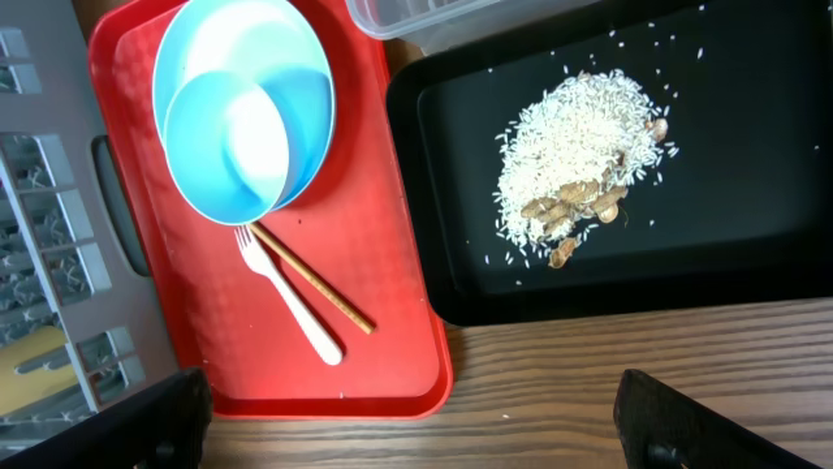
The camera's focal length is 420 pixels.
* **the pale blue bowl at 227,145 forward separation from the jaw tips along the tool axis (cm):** 30.6
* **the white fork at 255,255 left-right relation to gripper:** left
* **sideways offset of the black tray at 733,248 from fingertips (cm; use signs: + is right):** +20.6
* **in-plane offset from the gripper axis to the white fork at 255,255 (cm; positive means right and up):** -14.8, -11.1
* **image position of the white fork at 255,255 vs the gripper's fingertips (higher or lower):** higher
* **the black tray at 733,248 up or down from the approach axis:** down
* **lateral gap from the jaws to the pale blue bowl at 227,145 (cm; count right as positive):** -17.0
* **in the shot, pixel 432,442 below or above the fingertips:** below
